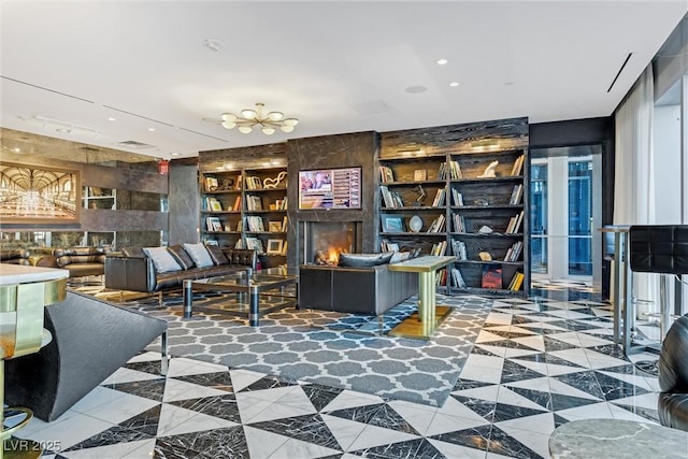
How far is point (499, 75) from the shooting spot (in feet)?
13.6

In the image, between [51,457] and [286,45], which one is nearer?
[51,457]

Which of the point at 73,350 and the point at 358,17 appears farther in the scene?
the point at 358,17

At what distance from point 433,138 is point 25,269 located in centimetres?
568

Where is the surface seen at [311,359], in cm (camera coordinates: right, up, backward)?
(-26, -104, -322)

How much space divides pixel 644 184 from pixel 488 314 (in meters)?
2.20

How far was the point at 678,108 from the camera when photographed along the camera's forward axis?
14.3ft

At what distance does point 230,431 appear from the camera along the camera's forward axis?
6.89ft

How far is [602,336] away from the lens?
3838 mm

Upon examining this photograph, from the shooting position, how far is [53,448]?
1929mm

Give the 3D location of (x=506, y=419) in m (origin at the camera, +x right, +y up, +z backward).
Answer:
(0.90, -1.05, -2.21)

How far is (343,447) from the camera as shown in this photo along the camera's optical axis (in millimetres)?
1943

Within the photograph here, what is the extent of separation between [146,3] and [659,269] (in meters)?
4.12

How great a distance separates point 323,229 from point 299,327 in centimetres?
318

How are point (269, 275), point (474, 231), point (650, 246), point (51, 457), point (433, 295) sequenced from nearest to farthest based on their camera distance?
point (51, 457) < point (650, 246) < point (433, 295) < point (269, 275) < point (474, 231)

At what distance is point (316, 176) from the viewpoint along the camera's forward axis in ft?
23.1

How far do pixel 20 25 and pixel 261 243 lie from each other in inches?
210

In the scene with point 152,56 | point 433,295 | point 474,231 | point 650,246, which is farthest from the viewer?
point 474,231

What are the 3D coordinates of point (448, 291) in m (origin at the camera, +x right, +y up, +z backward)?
(1.62, -0.96, -6.21)

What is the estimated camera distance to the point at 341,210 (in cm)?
687

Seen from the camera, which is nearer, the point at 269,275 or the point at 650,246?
the point at 650,246

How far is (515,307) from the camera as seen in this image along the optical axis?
523 cm

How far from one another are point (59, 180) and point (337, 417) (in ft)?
24.5
